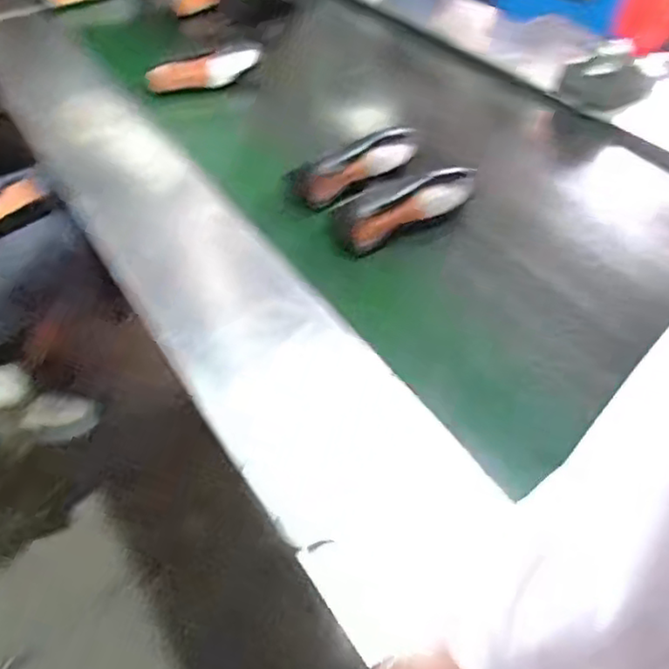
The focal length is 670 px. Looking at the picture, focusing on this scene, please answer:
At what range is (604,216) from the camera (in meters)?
1.17

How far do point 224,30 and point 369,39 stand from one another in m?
0.48

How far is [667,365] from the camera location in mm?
277

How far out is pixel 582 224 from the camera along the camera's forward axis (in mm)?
1159

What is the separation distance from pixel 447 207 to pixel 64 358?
862 millimetres

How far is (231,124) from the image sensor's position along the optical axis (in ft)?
5.10

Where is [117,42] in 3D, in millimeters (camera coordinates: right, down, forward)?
(-617, -832, 1769)

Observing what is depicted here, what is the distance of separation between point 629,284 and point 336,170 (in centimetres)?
53.0

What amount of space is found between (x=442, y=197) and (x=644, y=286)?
35.7 centimetres

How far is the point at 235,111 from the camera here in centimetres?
152.8

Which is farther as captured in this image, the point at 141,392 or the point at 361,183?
the point at 141,392

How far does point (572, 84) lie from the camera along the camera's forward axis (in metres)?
1.37

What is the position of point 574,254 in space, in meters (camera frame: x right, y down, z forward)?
(0.408, -0.143, 1.128)

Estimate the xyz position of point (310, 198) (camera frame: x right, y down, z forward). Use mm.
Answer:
(-44, -250, 1173)

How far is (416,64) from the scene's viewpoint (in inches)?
59.25

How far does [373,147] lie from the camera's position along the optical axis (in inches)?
47.02

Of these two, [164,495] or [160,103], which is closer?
[160,103]

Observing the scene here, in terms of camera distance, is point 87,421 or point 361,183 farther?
point 87,421

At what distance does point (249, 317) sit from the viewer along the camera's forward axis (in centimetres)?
101.3

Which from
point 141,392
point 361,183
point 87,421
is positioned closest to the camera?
point 361,183

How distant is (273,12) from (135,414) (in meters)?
1.10

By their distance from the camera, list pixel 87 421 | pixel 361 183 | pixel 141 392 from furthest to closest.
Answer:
pixel 141 392 > pixel 87 421 > pixel 361 183

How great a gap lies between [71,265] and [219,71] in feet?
1.88
